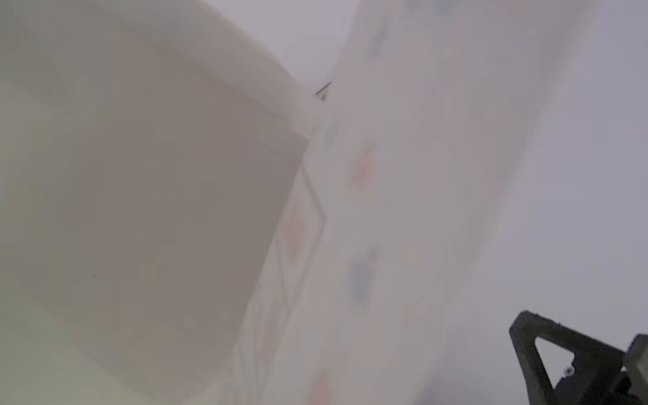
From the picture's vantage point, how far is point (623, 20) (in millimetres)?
657

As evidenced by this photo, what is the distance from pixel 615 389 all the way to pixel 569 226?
42.0 centimetres

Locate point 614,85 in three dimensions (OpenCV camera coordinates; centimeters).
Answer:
(36.4, -13.5, 65.4)

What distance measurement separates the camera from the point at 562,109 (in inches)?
26.62

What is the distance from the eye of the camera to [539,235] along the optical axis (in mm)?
675

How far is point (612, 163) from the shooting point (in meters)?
0.65

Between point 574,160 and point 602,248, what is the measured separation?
0.12m

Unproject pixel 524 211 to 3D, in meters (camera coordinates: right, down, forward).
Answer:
(0.278, 0.018, 0.686)

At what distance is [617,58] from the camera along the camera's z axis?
0.66 metres

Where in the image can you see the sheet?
(410, 173)

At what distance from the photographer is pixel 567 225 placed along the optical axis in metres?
0.66

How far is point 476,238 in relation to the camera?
4.6cm

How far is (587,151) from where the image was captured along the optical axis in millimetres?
660
